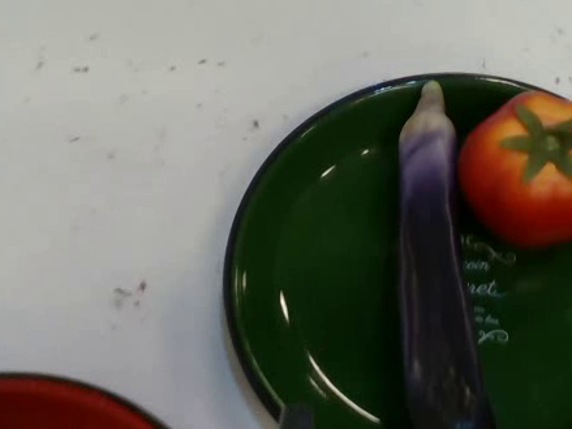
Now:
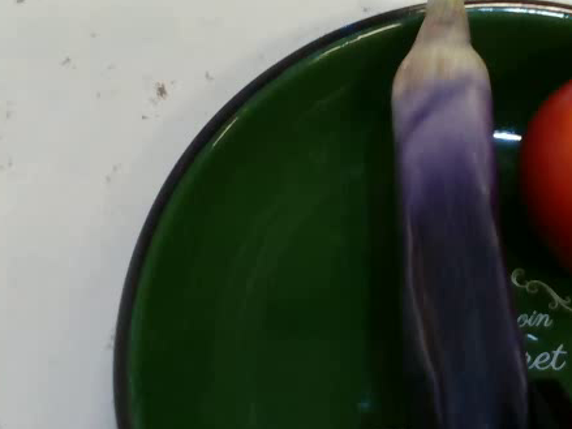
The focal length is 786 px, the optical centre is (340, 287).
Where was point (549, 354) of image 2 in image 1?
[486, 285]
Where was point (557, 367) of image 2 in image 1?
[491, 293]
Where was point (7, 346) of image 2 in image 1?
[155, 267]
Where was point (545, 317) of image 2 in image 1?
[485, 263]
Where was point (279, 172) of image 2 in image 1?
[324, 171]
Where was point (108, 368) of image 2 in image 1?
[215, 283]
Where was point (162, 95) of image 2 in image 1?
[256, 127]
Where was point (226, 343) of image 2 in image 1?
[287, 269]
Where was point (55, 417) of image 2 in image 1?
[182, 309]
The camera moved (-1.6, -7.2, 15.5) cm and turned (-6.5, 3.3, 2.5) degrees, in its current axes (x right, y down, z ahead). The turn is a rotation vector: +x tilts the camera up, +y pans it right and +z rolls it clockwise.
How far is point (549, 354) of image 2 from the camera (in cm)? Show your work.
In image 1: (486, 285)
Lens distortion: small
With the camera's turn undone = (486, 285) rotated by (6.5, -3.3, -2.5) degrees = (438, 190)
Disparity in y = 190 - 354 = -164 px
Pixels from centre = 190 - 287 = -97 px
Depth = (focal length × move down - pixels from centre × move ahead) / disparity = (786 × (-7.2) - (-97) × 15.5) / (-164) = (-5659.2 - (-1503.5)) / (-164) = -4155.7 / (-164) = 25.3 cm
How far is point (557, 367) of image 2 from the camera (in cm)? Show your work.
In image 1: (491, 293)
Lens distortion: small
With the camera's turn undone = (491, 293) rotated by (6.5, -3.3, -2.5) degrees = (443, 198)
Disparity in y = 198 - 367 = -169 px
Pixels from centre = 198 - 287 = -89 px
Depth = (focal length × move down - pixels from centre × move ahead) / disparity = (786 × (-7.2) - (-89) × 15.5) / (-169) = (-5659.2 - (-1379.5)) / (-169) = -4279.7 / (-169) = 25.3 cm
